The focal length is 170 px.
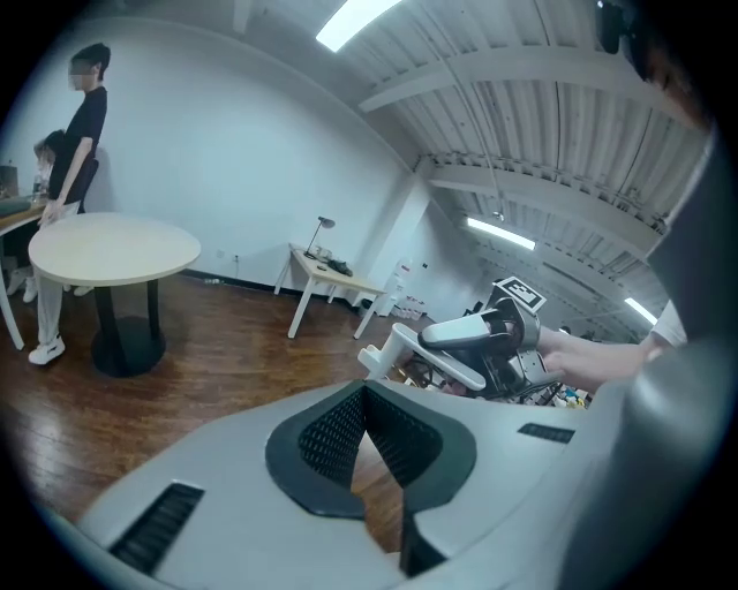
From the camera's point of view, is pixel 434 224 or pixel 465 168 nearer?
pixel 465 168

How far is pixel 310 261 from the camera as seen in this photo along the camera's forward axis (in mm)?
1810

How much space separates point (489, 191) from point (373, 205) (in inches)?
71.89

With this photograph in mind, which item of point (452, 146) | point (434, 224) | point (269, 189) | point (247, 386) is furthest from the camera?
point (434, 224)

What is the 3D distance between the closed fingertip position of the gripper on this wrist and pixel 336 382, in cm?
157.5

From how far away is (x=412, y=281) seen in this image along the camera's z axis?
4369 mm

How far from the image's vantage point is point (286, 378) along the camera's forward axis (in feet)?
4.015

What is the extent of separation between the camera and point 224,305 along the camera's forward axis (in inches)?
59.87

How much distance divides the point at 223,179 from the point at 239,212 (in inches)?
16.23

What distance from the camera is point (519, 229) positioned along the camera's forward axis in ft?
9.628

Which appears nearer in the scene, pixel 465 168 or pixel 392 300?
pixel 465 168

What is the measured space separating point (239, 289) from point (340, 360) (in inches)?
59.99

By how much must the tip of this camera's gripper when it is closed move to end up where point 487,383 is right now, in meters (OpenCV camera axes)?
(0.137, 0.058, 0.059)

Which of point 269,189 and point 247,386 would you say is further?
point 269,189

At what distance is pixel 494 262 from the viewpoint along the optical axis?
512.1cm

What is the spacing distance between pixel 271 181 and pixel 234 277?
4.097ft

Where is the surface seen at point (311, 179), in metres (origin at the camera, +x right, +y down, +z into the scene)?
(-0.677, -1.406, 1.929)

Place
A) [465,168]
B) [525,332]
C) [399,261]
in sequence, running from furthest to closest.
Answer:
1. [399,261]
2. [465,168]
3. [525,332]

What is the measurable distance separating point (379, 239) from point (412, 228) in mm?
719

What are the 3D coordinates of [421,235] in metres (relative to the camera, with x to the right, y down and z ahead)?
(1.277, -1.256, 3.788)

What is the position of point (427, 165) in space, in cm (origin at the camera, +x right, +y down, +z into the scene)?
(110.2, -224.3, 263.0)

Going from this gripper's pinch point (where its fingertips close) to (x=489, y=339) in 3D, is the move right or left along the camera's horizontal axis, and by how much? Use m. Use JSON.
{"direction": "right", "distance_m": 0.135}

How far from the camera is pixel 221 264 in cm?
172.9

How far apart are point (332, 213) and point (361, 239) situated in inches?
27.11

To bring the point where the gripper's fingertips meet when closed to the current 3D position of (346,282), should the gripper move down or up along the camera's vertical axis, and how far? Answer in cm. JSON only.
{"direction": "up", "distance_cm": 12.7}

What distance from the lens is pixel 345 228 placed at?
2.580 m

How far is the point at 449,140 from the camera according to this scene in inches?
75.86
